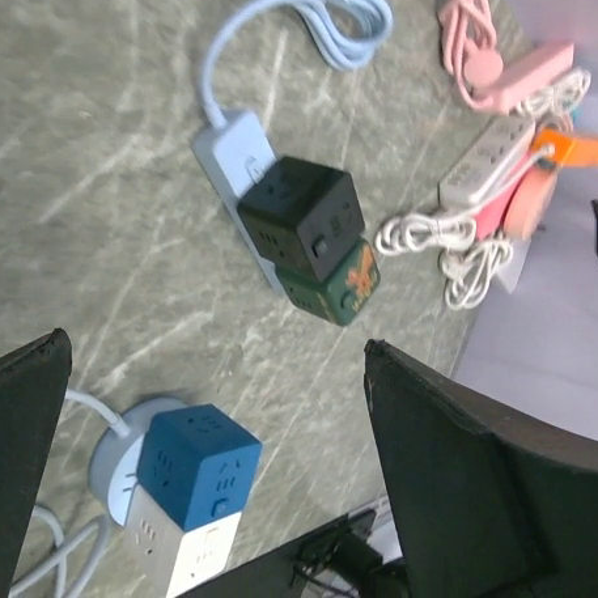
[request] Which direction, left or right, would a camera pan that heads away from the plug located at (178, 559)?
[reply] right
[request] If a tag for the gripper must sit beside it facing away from the dark green cube located at (335, 297), should it go on the gripper's left or right side?
[reply] left
[request] If we want the plug and the dark green cube located at (335, 297) less likely to touch, which way should the plug be nudged sideways in the picture, left or right?
[reply] left
